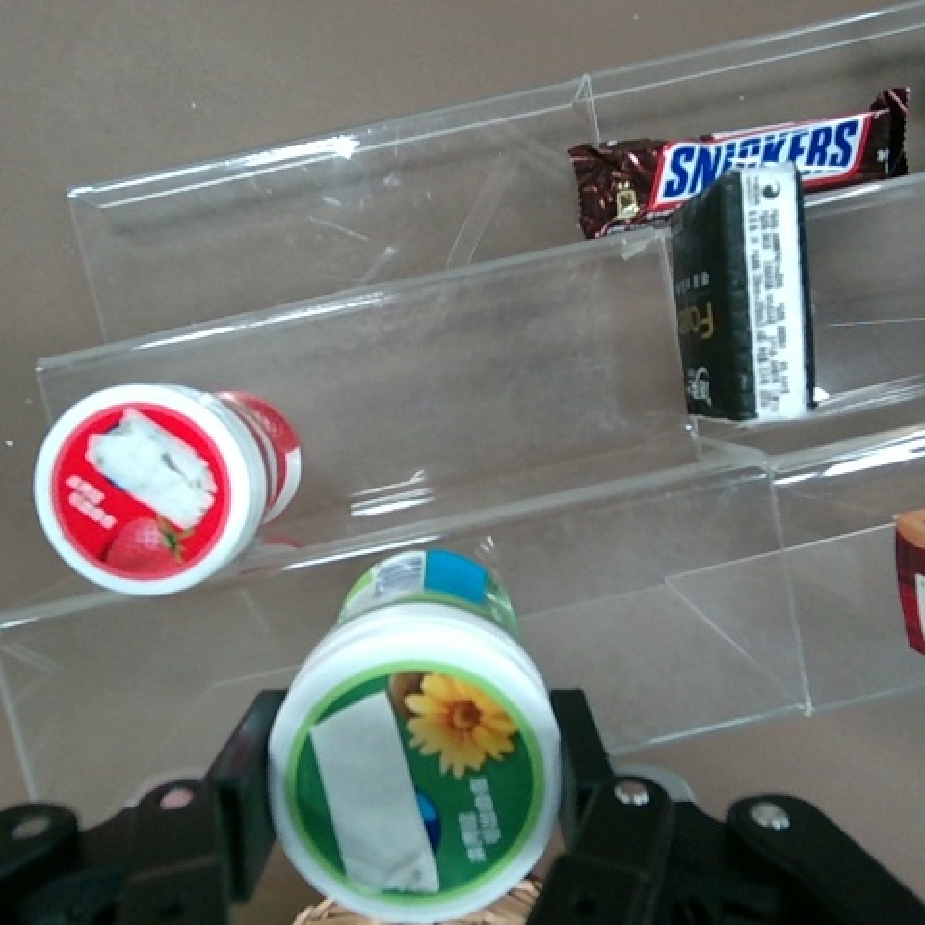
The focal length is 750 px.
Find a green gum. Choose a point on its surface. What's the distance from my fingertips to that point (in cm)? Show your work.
Where the fingertips would meet: at (424, 718), depth ≈ 15.5 cm
Green gum: at (417, 762), depth ≈ 13.0 cm
Forward = object depth − fingertip depth = 13.0 − 15.5 = -2.5 cm
Right of the fingertips ≈ 0.0 cm
Down from the fingertips ≈ -0.1 cm
Straight-line distance = √(forward² + right² + down²) = √((-2.5)² + 0.0² + (-0.1)²) = 2.5 cm
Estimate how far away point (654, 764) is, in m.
0.377
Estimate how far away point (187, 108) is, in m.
0.345
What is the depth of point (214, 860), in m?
0.087
